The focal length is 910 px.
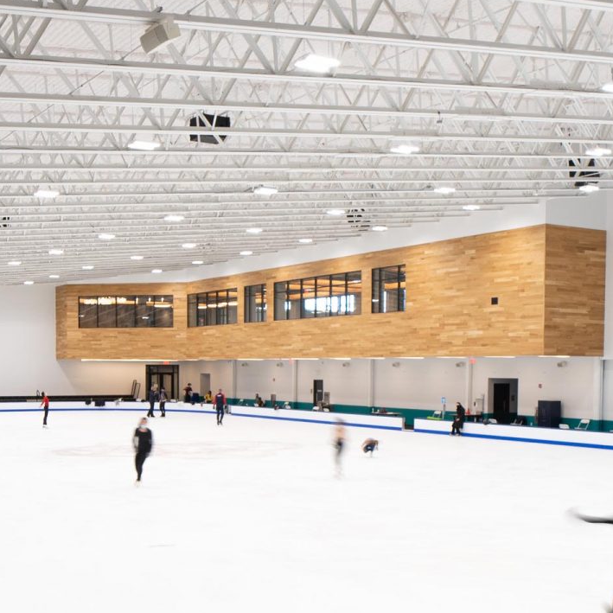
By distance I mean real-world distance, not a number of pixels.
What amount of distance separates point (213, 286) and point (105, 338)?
7198 mm

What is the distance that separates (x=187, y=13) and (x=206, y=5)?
1.23 ft

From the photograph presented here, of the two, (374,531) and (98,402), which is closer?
(374,531)

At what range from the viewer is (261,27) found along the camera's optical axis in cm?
1118

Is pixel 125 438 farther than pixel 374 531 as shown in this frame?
Yes

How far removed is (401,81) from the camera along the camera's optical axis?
13716 mm

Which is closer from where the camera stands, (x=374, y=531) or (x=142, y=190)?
(x=374, y=531)

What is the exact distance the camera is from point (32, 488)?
50.2ft

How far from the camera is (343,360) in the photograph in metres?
37.2

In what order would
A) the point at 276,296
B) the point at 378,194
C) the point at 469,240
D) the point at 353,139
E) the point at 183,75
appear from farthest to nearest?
the point at 276,296 → the point at 469,240 → the point at 378,194 → the point at 353,139 → the point at 183,75

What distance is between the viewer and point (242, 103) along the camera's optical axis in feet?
50.2

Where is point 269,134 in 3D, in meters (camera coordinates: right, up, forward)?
(-0.69, 3.09, 17.05)

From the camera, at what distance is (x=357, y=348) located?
34.4 m

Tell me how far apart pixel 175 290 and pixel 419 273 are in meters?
19.2

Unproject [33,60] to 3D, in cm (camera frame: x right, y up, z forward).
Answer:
(-347, 308, 1184)

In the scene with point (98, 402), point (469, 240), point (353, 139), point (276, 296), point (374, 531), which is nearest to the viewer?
point (374, 531)

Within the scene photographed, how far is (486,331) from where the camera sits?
28921 mm

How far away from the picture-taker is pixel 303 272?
3860 centimetres

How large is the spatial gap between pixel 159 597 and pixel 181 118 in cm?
1318

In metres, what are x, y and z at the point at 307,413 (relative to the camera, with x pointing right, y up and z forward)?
(0.03, -4.30, 35.86)

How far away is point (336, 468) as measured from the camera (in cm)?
1798

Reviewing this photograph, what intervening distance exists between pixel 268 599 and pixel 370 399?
28.6m

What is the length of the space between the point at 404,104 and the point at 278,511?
25.2 feet
